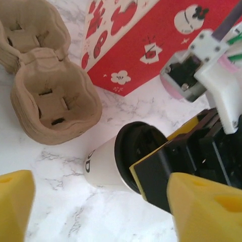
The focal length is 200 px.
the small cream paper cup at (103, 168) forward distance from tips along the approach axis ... 12.0 centimetres
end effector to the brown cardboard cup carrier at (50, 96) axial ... 19.8 centimetres
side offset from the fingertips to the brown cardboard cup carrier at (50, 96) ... 7.7 centimetres to the left
